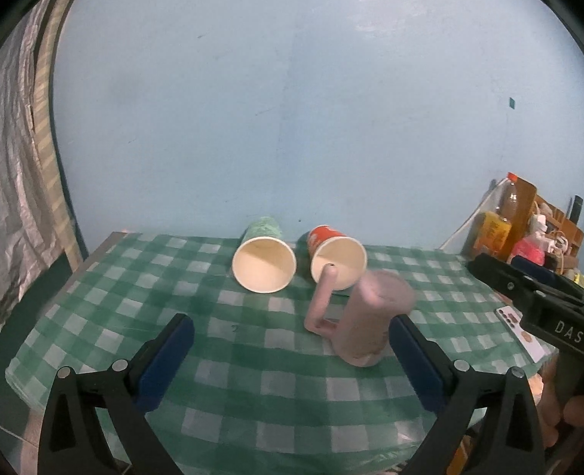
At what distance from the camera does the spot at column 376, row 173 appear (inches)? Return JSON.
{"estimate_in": 16.9}

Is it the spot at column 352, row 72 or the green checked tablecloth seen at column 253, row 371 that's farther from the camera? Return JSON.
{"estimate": "spot at column 352, row 72"}

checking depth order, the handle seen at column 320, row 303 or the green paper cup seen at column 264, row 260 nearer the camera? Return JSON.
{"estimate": "handle"}

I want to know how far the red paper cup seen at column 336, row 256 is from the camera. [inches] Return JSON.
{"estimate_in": 14.4}

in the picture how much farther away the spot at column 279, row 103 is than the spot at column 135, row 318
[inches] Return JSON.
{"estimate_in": 4.4}

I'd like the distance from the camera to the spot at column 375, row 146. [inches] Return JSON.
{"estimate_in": 15.9}

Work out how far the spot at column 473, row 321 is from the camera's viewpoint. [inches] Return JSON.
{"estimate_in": 12.3}

